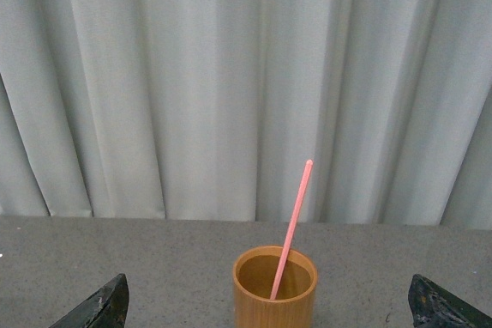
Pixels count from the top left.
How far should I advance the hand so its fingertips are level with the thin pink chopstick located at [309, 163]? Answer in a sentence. The fingertips would draw level with the thin pink chopstick located at [309, 163] after a forward move of 0.248 metres.
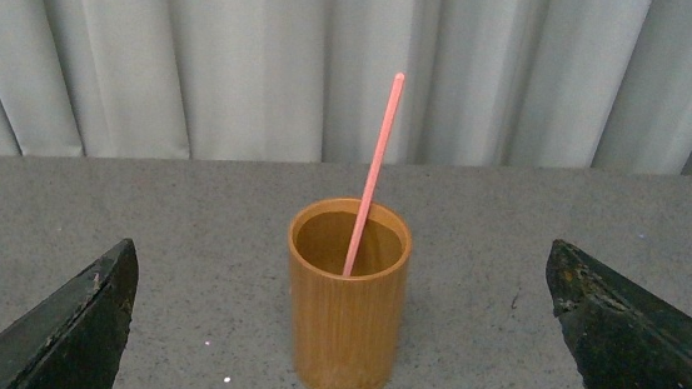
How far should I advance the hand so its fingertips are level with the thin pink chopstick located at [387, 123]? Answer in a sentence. The fingertips would draw level with the thin pink chopstick located at [387, 123] after a forward move of 0.235 metres.
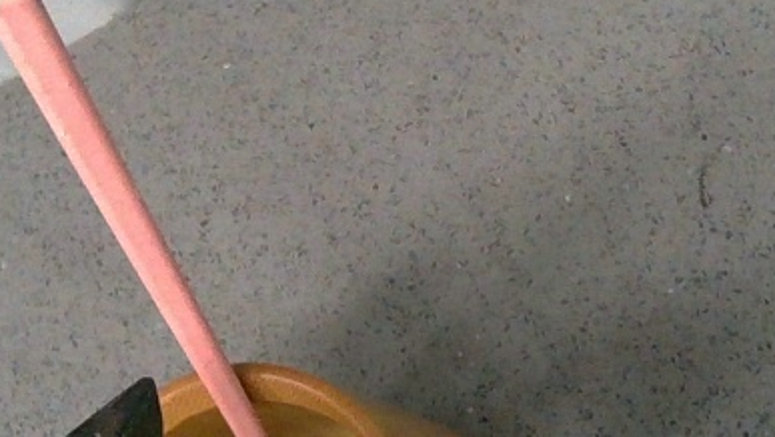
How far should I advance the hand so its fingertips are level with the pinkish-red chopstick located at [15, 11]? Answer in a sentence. The fingertips would draw level with the pinkish-red chopstick located at [15, 11] after a forward move of 0.037 metres.
